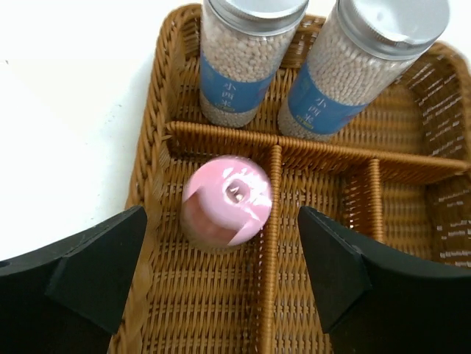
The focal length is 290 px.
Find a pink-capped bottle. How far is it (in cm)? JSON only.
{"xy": [226, 200], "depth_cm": 15.5}
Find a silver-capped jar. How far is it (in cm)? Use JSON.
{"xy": [370, 40], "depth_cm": 14.9}
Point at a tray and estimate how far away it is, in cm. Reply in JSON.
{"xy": [390, 177], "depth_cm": 27.4}
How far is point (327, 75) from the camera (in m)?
0.187
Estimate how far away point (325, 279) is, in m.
0.108
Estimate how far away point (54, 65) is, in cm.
28.8
